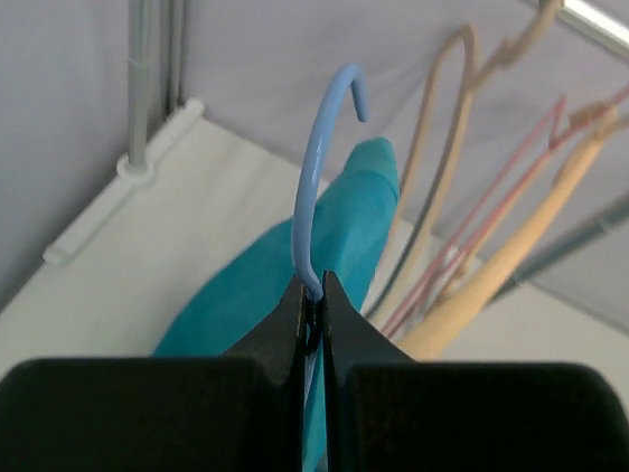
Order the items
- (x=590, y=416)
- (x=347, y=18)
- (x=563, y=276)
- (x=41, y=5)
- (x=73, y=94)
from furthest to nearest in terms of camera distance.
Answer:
(x=563, y=276) > (x=347, y=18) > (x=73, y=94) > (x=41, y=5) > (x=590, y=416)

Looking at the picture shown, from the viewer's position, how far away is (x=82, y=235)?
62.1 cm

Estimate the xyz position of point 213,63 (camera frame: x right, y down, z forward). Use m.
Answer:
(-0.166, -0.283, 0.711)

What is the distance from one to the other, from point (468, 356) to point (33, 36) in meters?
0.732

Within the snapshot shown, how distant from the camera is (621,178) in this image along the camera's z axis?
0.624 m

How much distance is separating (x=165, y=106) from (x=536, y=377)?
84.9cm

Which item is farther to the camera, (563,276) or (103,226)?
(563,276)

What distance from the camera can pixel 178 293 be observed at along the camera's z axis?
0.639m

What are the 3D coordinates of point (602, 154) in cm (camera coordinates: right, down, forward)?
(40.8, -11.5, 60.4)

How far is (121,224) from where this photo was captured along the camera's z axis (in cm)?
66.4

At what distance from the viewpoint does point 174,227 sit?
0.687 m

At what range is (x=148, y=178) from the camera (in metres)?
0.691

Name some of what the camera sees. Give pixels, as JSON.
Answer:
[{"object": "blue hanger", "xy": [308, 179]}]

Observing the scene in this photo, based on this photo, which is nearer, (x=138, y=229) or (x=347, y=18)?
(x=347, y=18)

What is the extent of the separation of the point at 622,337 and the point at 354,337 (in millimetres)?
1003

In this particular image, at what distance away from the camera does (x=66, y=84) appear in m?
0.494

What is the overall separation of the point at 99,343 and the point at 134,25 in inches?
15.56

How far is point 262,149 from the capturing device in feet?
2.676
